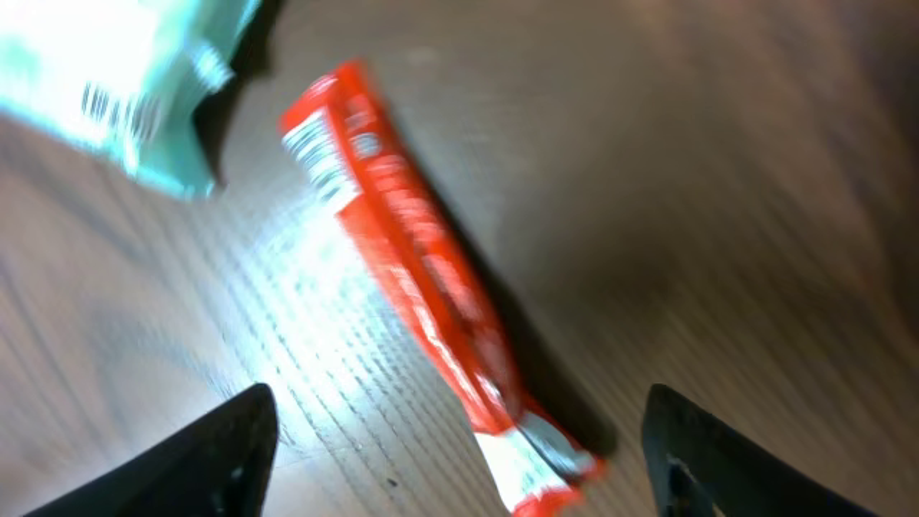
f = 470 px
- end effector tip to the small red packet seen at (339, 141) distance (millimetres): 95
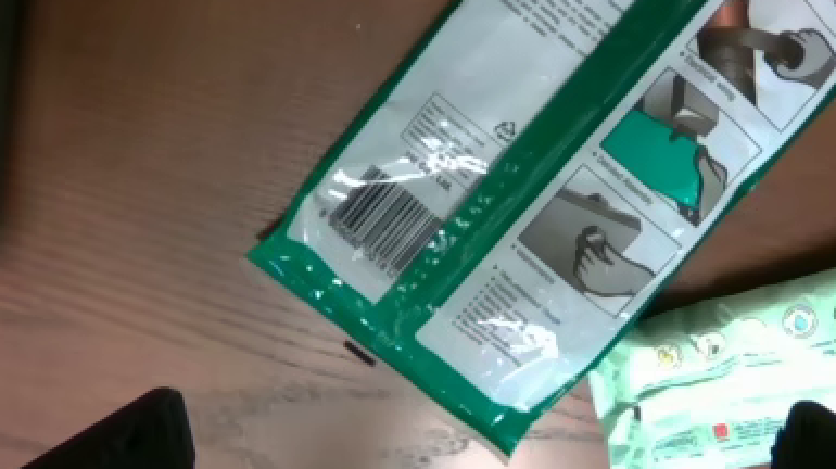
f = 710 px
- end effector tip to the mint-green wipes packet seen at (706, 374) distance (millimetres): 215
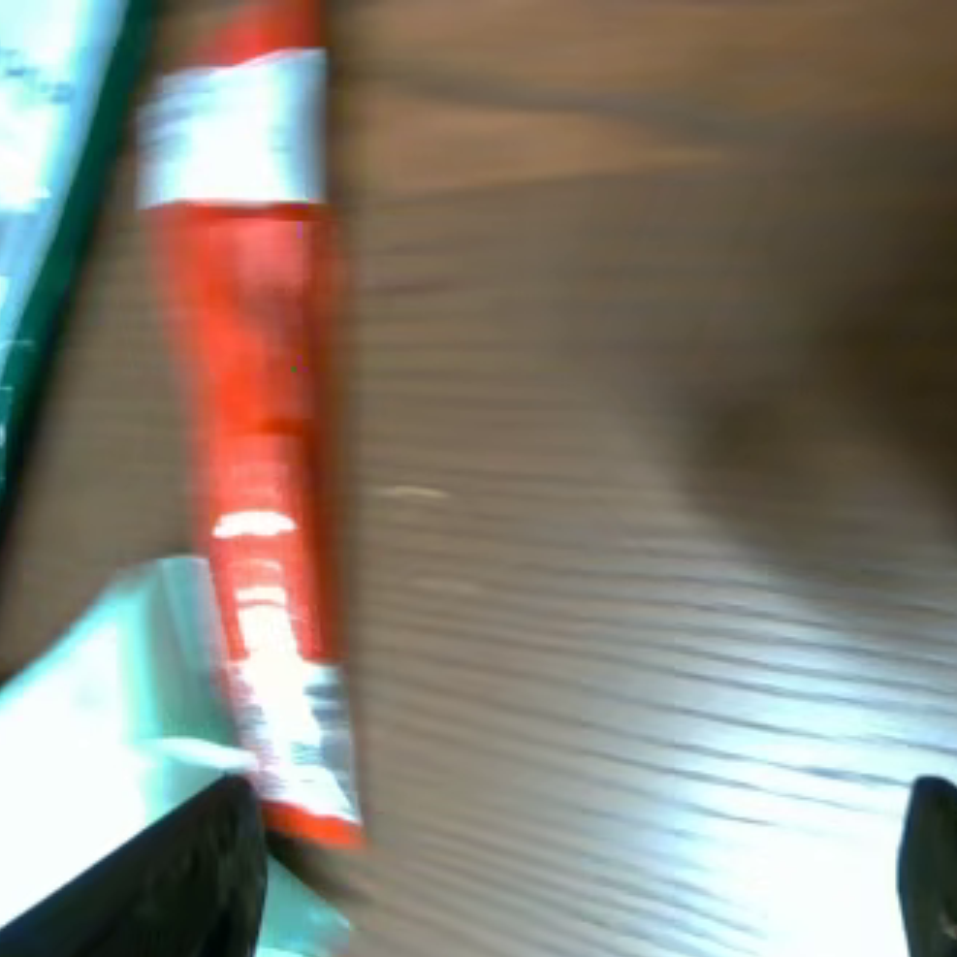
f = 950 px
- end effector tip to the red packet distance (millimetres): 127
